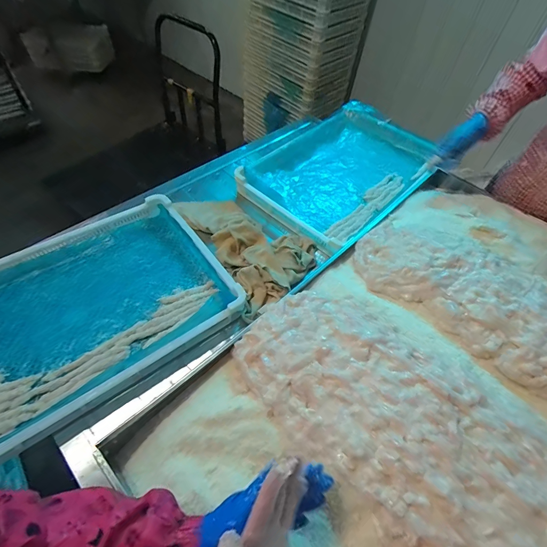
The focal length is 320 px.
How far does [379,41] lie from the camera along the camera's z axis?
180.9 cm

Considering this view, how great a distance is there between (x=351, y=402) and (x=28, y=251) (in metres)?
0.741

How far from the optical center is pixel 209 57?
2258mm

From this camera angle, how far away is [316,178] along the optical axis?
976mm

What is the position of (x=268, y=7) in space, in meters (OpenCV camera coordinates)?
(-0.027, -1.399, 1.690)

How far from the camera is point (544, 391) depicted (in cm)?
51.0

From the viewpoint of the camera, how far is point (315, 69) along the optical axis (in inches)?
67.21

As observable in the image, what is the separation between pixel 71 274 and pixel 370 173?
2.838 feet

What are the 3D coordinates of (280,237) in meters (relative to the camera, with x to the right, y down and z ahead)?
(0.018, -0.089, 0.801)

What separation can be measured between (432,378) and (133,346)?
0.528m

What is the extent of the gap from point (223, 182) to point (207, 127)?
1.496 meters

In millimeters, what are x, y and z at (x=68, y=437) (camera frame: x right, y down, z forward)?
(-351, 281, 548)

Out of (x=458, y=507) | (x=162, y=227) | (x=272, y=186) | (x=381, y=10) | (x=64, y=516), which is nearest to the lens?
(x=64, y=516)

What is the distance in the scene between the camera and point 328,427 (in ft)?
1.466

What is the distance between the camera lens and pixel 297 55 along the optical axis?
178.6 centimetres

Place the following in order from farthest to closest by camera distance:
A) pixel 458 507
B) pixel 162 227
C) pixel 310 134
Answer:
1. pixel 310 134
2. pixel 162 227
3. pixel 458 507

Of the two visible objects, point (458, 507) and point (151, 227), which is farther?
point (151, 227)

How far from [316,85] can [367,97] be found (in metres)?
0.417

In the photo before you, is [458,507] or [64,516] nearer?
[64,516]

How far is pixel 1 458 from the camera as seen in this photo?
0.495 meters

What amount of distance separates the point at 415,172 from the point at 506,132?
1172mm

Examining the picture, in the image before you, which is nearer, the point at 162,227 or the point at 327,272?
the point at 327,272

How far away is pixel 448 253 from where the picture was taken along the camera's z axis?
0.635m
